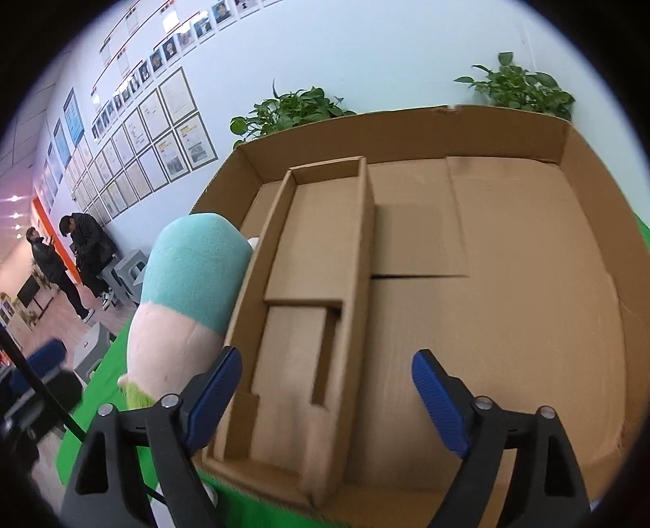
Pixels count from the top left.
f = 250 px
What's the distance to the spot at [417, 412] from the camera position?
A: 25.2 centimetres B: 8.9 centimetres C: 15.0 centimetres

C: 15.0 centimetres

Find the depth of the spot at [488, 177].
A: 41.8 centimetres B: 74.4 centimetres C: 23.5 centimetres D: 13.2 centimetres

C: 23.5 centimetres

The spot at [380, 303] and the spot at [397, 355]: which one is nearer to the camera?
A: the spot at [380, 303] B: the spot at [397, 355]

B: the spot at [397, 355]

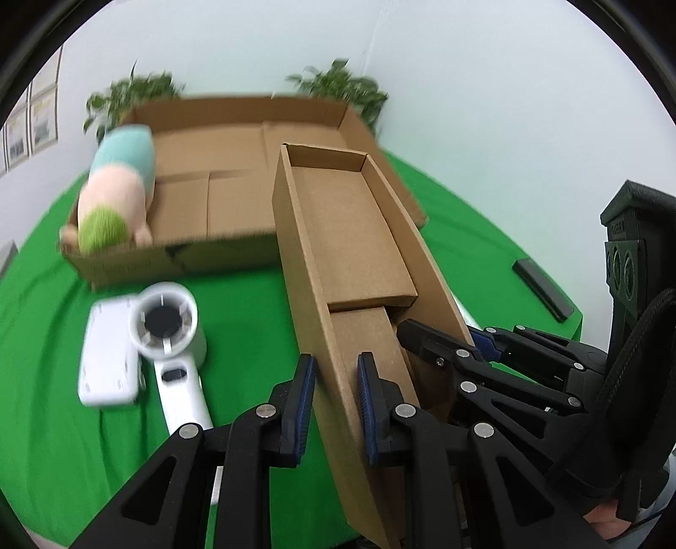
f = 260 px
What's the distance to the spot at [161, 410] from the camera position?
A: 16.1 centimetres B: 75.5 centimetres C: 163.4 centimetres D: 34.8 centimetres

A: 16.1 centimetres

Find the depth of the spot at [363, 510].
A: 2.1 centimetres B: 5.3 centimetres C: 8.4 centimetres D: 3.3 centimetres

C: 8.4 centimetres

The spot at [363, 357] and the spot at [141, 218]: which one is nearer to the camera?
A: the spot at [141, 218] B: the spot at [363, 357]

B: the spot at [363, 357]

